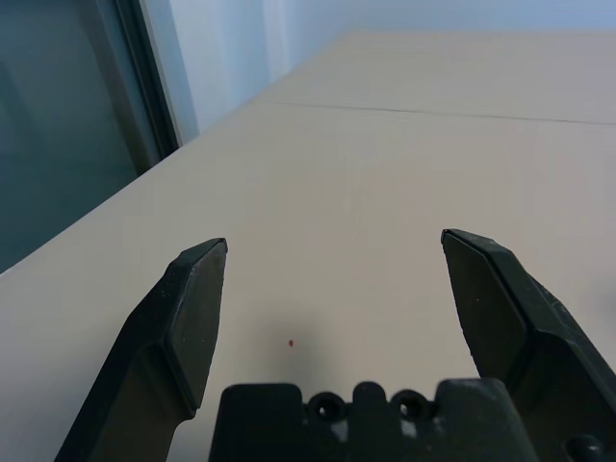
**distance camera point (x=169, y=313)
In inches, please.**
3.3 inches.

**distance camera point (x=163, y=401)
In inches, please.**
3.2 inches.

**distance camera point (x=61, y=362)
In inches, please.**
8.1 inches.

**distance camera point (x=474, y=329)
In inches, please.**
4.0 inches.

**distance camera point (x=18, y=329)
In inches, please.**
8.9 inches.

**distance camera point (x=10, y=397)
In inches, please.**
7.4 inches.

